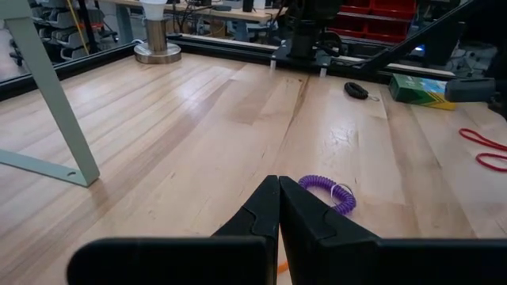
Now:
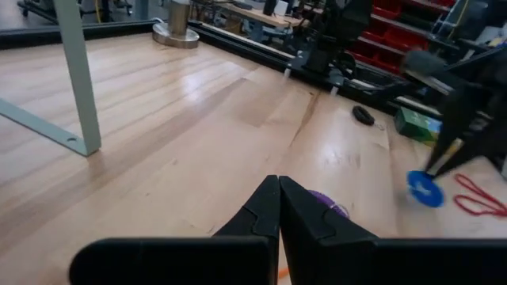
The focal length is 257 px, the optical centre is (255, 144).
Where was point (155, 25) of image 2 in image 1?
[136, 47]
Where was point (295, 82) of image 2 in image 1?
[282, 72]
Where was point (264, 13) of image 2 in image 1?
[244, 10]
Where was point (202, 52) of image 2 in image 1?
[186, 63]
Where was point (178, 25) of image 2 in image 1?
[158, 42]
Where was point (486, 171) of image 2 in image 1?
[491, 119]
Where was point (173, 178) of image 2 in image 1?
[174, 191]
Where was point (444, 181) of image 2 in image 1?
[448, 139]
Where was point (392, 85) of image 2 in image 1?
[379, 54]
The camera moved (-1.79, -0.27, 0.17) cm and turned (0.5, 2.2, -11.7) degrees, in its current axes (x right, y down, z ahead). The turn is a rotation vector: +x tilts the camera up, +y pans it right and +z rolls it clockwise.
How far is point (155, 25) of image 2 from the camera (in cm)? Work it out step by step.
Same point in image 1: (136, 47)
Lens distortion: small
Without the rotation = (136, 47) rotated by (-0.5, -2.2, 11.7) degrees = (147, 25)
Parallax in x = 147 - 155 = -8 px, too small to triangulate
Estimated depth ≈ 54.2 cm
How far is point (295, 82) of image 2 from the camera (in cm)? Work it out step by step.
Same point in image 1: (282, 72)
Lens distortion: small
Without the rotation = (282, 72) rotated by (-0.5, -2.2, 11.7) degrees = (286, 81)
Parallax in x = 286 - 295 = -9 px, too small to triangulate
Estimated depth ≈ 53.5 cm
